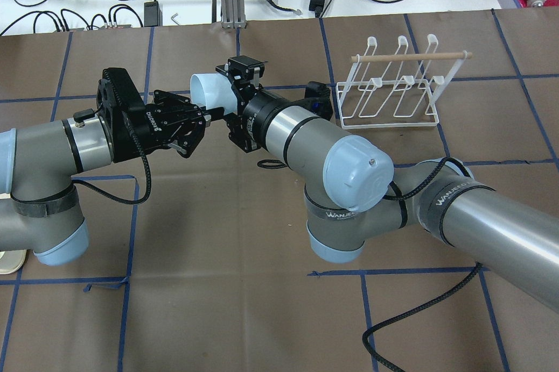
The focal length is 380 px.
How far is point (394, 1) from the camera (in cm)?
119.7
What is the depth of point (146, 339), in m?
0.745
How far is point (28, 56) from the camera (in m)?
1.081
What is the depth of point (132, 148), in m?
0.516
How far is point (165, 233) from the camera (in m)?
0.834
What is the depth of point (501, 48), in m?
0.987
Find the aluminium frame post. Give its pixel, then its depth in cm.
(233, 17), 103.7 cm
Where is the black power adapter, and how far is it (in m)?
(153, 18), 1.189 m
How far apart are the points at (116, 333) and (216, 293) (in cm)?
21.3
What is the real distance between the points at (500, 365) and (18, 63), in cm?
134.1
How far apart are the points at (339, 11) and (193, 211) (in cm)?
80.7
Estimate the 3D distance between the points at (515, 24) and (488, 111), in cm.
32.7
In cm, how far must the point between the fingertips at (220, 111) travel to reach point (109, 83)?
19.1
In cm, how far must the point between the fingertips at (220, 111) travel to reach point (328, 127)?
21.4
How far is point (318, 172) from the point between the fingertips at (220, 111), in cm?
23.7
